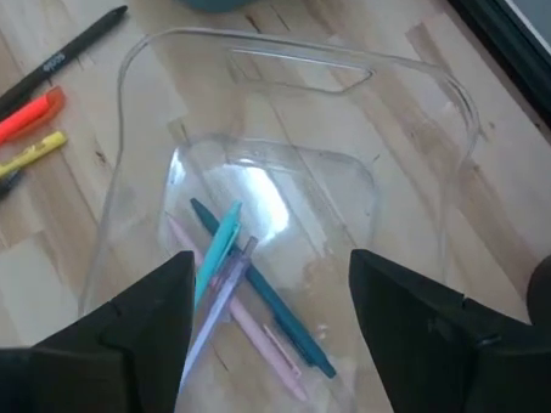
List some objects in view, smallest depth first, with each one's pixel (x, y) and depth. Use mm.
teal pen: [228, 230]; 252 mm
teal pen: [302, 340]; 253 mm
purple pen: [240, 261]; 253 mm
pink pen: [265, 343]; 257 mm
clear plastic bin: [329, 152]; 289 mm

